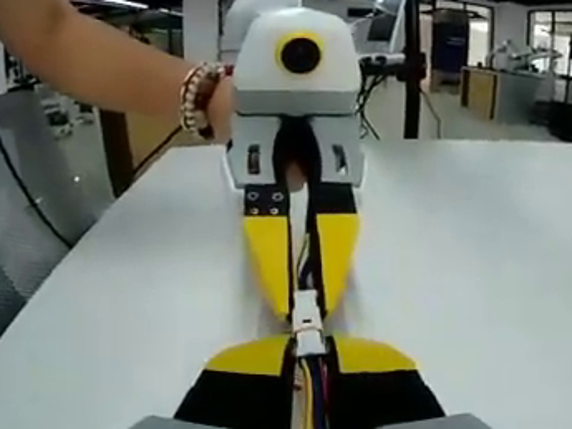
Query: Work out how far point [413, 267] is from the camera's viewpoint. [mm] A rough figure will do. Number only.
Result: 266
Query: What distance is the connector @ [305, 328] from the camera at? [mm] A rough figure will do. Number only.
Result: 132
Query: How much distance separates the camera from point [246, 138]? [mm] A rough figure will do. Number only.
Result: 205
